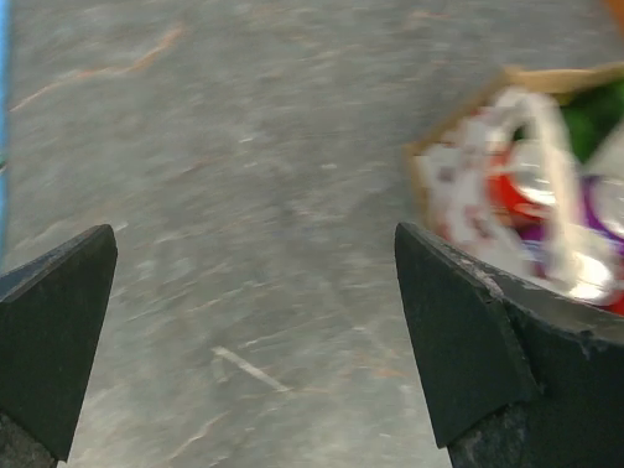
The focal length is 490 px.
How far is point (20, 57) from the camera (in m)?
0.43
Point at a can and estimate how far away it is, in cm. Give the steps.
Position in the image: (520, 196)
Opposite edges: (506, 150), (529, 224)
Apparent size = √((529 − 506)² + (224 − 150)²) = 77 px
Real size ≈ 5.6 cm
Distance = focal length × real size / apparent size = 490 × 5.6 / 77 = 35.6 cm
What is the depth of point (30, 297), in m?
0.09
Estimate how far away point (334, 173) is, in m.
0.45
